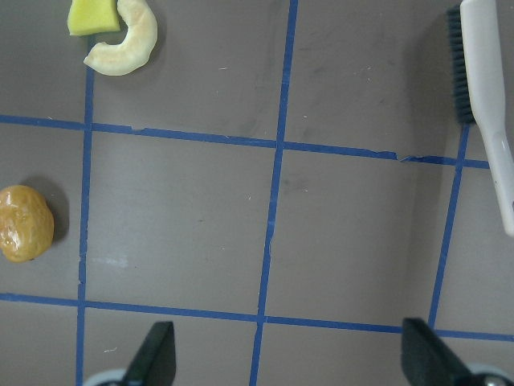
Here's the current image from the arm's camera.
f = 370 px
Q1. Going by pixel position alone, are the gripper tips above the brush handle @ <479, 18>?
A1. No

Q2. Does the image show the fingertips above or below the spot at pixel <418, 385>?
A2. Above

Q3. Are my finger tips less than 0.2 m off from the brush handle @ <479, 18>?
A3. No

